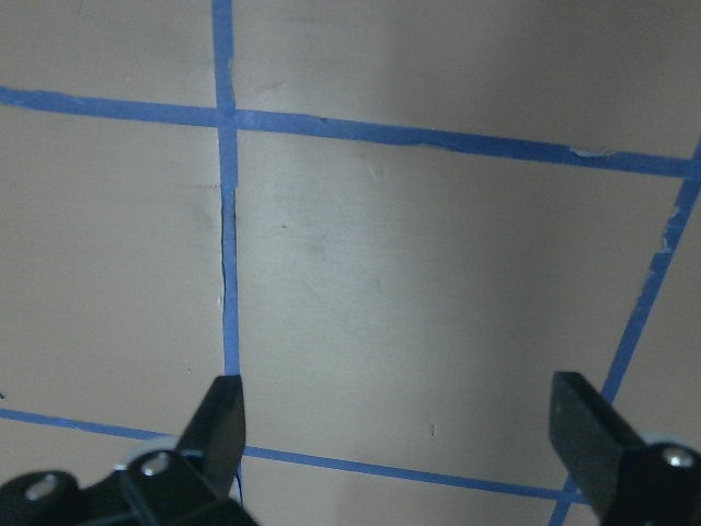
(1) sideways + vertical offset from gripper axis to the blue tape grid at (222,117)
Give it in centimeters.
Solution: 8.5 left, 8.9 up
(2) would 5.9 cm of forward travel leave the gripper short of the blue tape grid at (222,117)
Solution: Yes.
